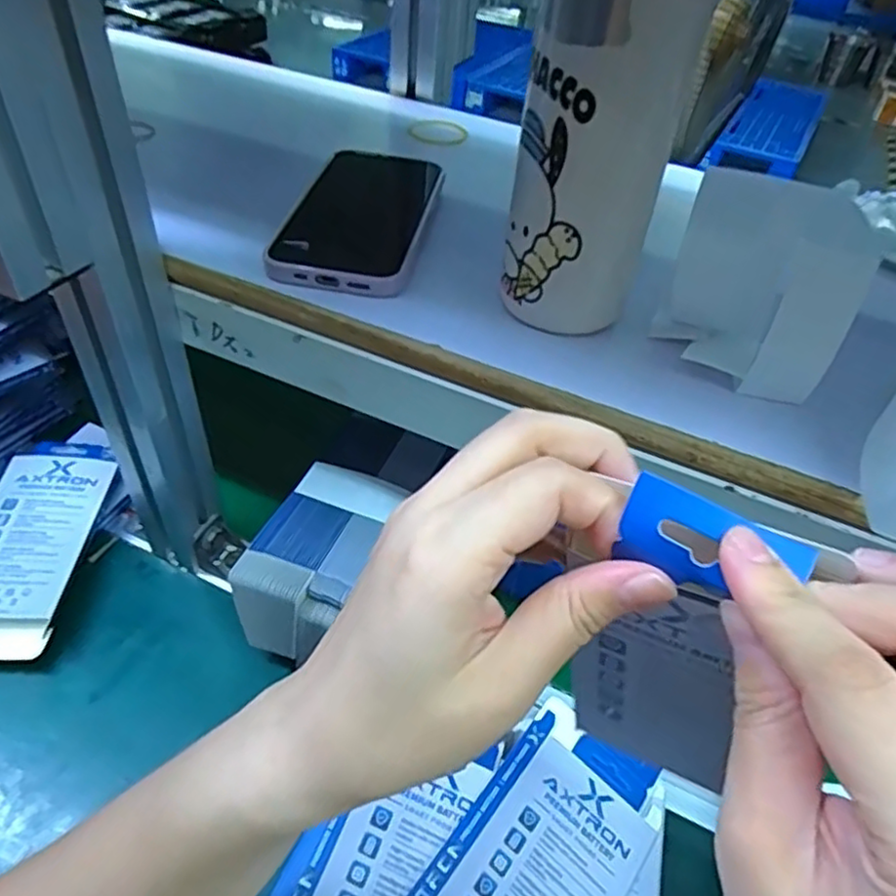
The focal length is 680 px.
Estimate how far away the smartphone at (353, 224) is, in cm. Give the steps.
Opposite edges: (377, 154), (329, 290)
Real size across the view ~ 8.3 cm
Apparent size = sqrt((377 - 329)**2 + (290 - 154)**2) = 144 px
Distance from the camera = focal length * real size / apparent size = 680 * 8.3 / 144 = 39.2 cm
